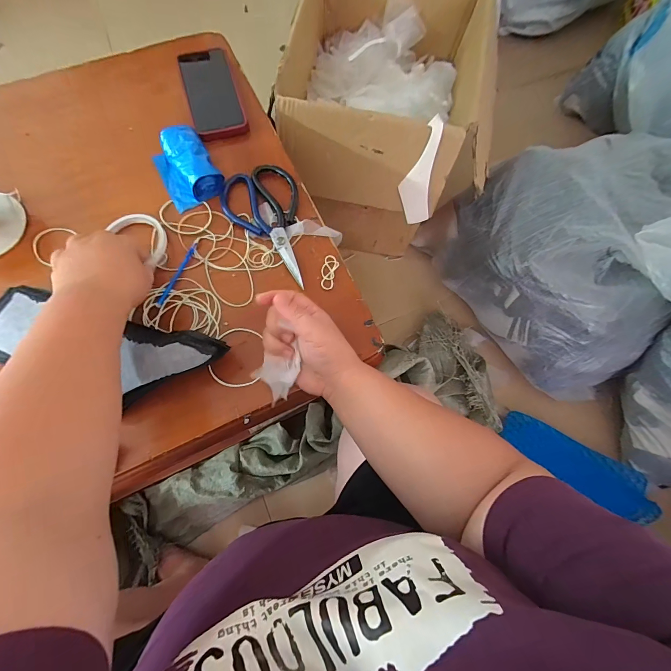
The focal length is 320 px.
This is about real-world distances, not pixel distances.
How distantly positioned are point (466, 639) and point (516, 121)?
141.5cm

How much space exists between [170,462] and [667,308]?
0.827m

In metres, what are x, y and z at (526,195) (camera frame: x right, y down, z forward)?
(0.381, -0.278, 0.645)

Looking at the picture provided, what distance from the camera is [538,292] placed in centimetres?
61.7

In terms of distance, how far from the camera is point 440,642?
159 millimetres

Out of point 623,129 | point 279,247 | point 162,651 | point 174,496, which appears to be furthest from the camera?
point 623,129

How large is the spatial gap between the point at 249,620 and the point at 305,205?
17.77 inches

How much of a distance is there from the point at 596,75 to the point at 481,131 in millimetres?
778

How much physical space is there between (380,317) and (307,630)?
80.0cm

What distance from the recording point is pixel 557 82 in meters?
1.071

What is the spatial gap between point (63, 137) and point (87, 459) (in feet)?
1.672

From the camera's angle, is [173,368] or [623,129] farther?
[623,129]

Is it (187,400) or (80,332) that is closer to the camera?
(80,332)

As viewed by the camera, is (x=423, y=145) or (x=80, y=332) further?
(x=423, y=145)

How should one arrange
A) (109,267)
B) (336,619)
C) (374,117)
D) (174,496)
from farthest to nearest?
(174,496) → (374,117) → (109,267) → (336,619)

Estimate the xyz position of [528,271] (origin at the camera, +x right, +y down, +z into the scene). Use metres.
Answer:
(0.364, -0.121, 0.610)

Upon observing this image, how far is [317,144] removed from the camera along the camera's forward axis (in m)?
0.550

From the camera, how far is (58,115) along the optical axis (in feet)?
1.578

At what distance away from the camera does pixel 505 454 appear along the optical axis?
30.2cm

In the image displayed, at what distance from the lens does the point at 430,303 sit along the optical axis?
896 millimetres

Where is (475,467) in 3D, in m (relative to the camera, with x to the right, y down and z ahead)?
(0.129, 0.122, 0.300)

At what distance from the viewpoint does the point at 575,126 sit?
3.535ft

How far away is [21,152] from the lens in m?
0.467
